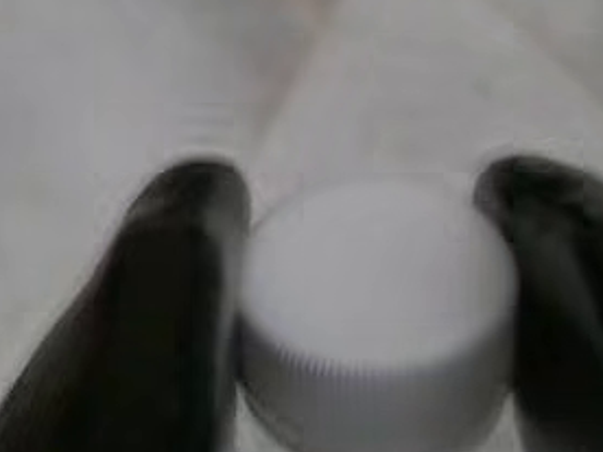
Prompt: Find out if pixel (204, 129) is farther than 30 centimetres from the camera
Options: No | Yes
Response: Yes

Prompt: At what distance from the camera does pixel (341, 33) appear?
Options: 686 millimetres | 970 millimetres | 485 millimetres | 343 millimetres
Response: 686 millimetres

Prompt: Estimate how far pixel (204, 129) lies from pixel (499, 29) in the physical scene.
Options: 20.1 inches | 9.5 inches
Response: 9.5 inches

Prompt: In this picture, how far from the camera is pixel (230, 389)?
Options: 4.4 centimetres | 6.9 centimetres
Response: 6.9 centimetres

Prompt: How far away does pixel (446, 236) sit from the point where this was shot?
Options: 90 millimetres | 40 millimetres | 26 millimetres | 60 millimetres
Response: 90 millimetres

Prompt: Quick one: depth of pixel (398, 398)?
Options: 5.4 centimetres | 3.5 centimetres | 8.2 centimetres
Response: 8.2 centimetres

